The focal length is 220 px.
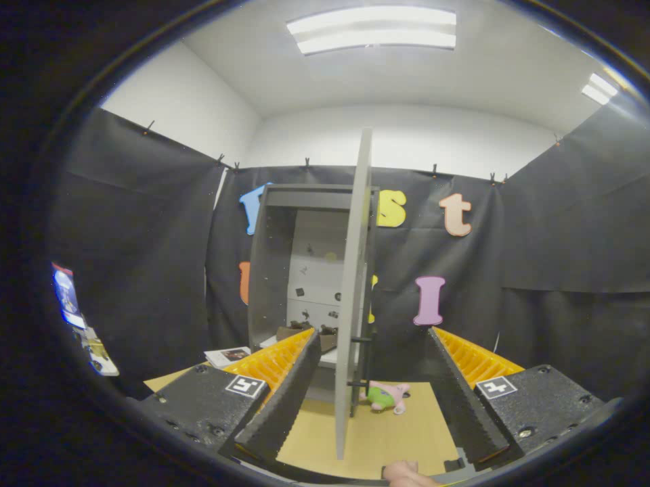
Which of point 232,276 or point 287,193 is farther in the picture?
point 232,276

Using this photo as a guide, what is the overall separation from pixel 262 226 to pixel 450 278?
36.54 inches

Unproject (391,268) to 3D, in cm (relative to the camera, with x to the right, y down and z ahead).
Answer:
(34.2, 15.2, 108.6)

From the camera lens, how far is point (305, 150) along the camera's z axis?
1868 millimetres

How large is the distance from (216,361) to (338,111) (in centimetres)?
252.3

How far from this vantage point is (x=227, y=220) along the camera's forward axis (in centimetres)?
134.0

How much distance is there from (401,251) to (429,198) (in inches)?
15.05

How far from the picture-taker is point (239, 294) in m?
1.237

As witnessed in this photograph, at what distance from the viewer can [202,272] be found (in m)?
1.259

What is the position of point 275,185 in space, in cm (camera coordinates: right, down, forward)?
(-18.1, -22.8, 72.6)

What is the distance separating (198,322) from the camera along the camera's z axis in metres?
1.168

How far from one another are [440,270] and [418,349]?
516 mm

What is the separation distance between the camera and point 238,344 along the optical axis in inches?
46.65

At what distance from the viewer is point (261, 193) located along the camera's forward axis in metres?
1.335

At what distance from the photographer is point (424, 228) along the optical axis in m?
1.066

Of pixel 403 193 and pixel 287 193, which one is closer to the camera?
pixel 287 193

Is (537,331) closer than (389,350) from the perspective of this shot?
Yes

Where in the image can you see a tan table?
(372, 439)

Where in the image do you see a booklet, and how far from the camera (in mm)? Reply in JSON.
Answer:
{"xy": [226, 354], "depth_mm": 878}

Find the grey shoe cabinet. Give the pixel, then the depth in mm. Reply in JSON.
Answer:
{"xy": [276, 271], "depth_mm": 856}
